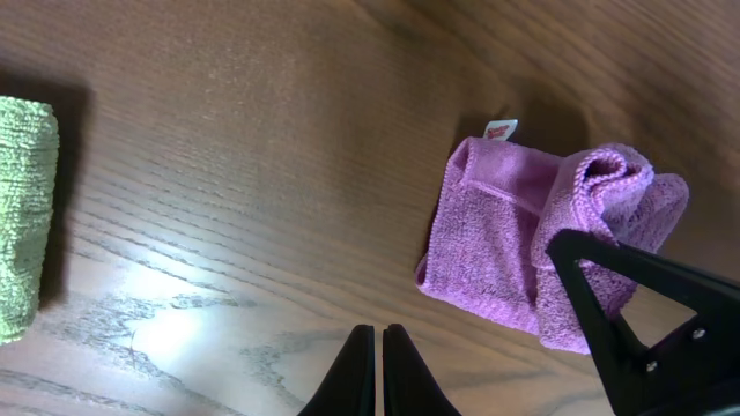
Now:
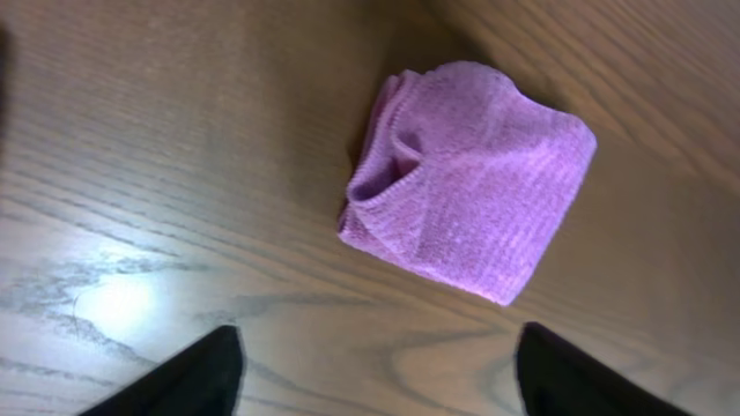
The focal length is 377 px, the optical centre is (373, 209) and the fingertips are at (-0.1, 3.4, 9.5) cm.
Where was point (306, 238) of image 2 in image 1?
[351, 275]
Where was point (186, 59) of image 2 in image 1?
[240, 106]
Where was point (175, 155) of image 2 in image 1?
[227, 196]
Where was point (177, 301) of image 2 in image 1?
[225, 335]
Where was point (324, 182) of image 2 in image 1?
[369, 220]
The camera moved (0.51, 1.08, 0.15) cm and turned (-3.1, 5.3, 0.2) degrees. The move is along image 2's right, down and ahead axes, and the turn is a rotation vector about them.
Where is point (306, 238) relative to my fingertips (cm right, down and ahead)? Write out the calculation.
Match in image 1: (351, 275)
Lens distortion: small
With the camera's turn undone = (351, 275) rotated by (3.1, -5.3, -0.2) degrees = (316, 255)
Shift in y = 255 - 238 = 17 px
Pixels from centre = 255 - 209 = 46 px
Depth = (focal length * move down - pixels from centre * move ahead) / shift = (377 * 1.08 - 46 * 0.15) / 17 = (407.16 - 6.9) / 17 = 400.26 / 17 = 23.5 cm
Right of the camera = (x - centre x) * depth / focal length = (306 - 373) * 23.5 / 377 = -4.2 cm
Down from the camera = (y - centre y) * depth / focal length = (238 - 209) * 23.5 / 377 = 1.8 cm
Offset = (right, down, depth) - fingertips = (-4.2, 1.8, 23.5) - (-0.1, 3.4, 9.5) = (-4.1, -1.6, 14.0) cm
Between the fingers? no
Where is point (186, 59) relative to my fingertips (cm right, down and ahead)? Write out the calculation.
Match in image 1: (240, 106)
Lens distortion: small
With the camera's turn undone = (240, 106) rotated by (3.1, -5.3, -0.2) degrees = (196, 80)
Shift in y = 80 - 59 = 21 px
Pixels from centre = 80 - 209 = -129 px
Depth = (focal length * move down - pixels from centre * move ahead) / shift = (377 * 1.08 - (-129) * 0.15) / 21 = (407.16 - (-19.35)) / 21 = 426.51 / 21 = 20.3 cm
Right of the camera: about -10.2 cm
Down from the camera: about -8.2 cm
Offset = (right, down, depth) - fingertips = (-10.2, -8.2, 20.3) - (-0.1, 3.4, 9.5) = (-10.1, -11.6, 10.8) cm
Between the fingers? no
